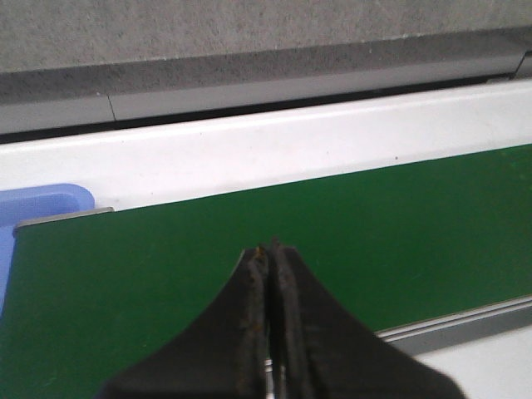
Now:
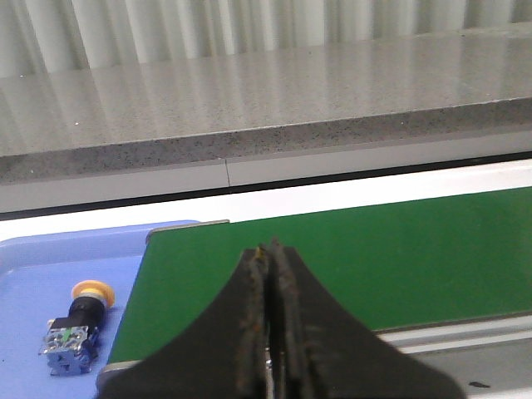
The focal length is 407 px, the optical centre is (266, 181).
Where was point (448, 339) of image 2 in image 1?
hidden
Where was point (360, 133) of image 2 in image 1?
[263, 67]
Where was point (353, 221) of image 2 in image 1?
[249, 209]
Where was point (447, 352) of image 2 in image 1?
hidden
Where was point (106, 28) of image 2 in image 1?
out of view
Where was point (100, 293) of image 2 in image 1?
out of view
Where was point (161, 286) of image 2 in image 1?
[39, 309]
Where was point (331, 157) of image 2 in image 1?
[231, 90]
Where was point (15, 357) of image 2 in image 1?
out of view
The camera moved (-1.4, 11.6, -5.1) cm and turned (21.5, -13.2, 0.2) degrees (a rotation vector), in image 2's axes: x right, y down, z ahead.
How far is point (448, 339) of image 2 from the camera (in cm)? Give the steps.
Same point in image 1: hidden, so can't triangulate
Estimated depth ≈ 25.5 cm
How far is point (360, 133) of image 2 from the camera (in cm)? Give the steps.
Same point in image 1: (263, 67)
Lens distortion: small
Without the rotation = (263, 67) rotated by (-21.5, 13.2, -0.2) degrees = (358, 222)
Shift in y = 222 - 133 = 89 px
Pixels from centre = 222 - 181 = 41 px
Depth = (focal length * move down - pixels from centre * move ahead) / shift = (407 * 11.6 - 41 * (-5.1)) / 89 = (4721.2 - (-209.1)) / 89 = 4930.3 / 89 = 55.4 cm
